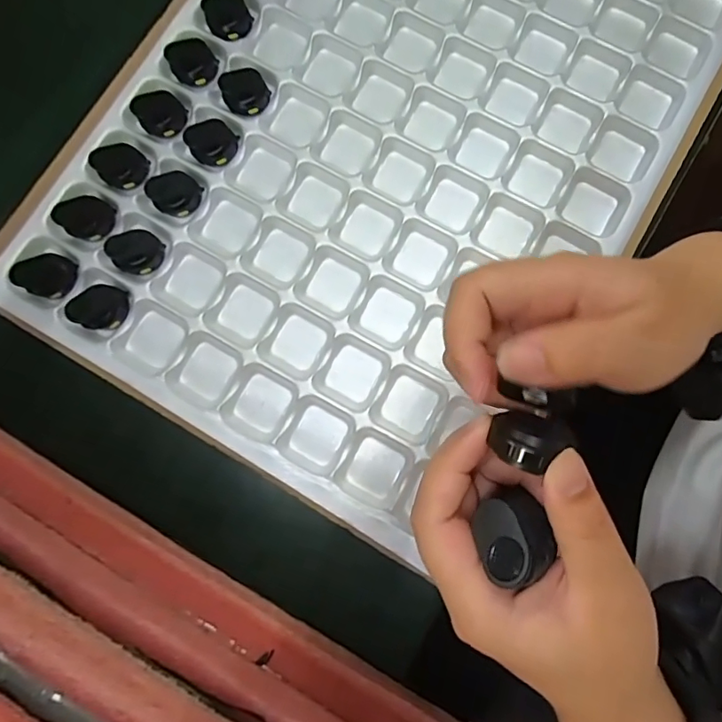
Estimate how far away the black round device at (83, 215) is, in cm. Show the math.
Endpoints: (50, 217), (116, 217)
Actual size ~ 4.5 cm
Size in the image = 116 - 50 = 66 px
Focal length ~ 500 px
Depth = focal length * actual size / size in the image = 500 * 4.5 / 66 = 34.1 cm
